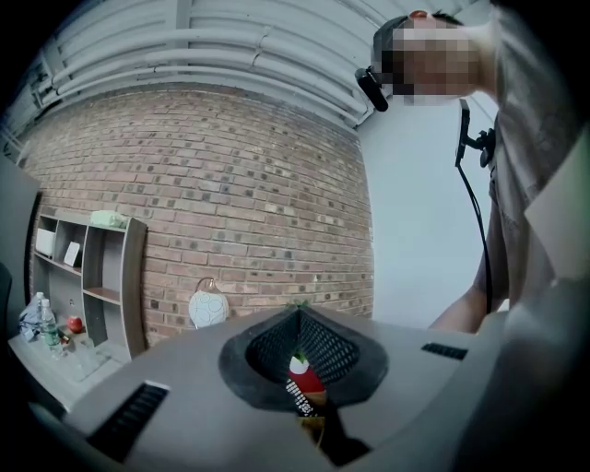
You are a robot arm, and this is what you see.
how far away is pixel [312, 359] from the camera in this shot
A rough figure will do. Tell me briefly. -> Approximately 8 centimetres.
Distance of pixel [249, 244] from the lens? A rough figure will do. Tell me briefly. -> Its depth is about 65 centimetres.
How far back from the lens is pixel [280, 200]? A rough figure will do. Tell me briefly. -> Its depth is about 76 centimetres.
Find the depth of pixel [289, 216]. A rough figure will do. Tell me briefly. -> That's 76 centimetres.
Find the depth of pixel [423, 259]. A rough figure will do. Tell me briefly. -> 68 centimetres, roughly.
Tell me which of pixel [309, 349] and pixel [383, 310] sits nearer to the lens. Tell me briefly. -> Pixel [309, 349] is closest.
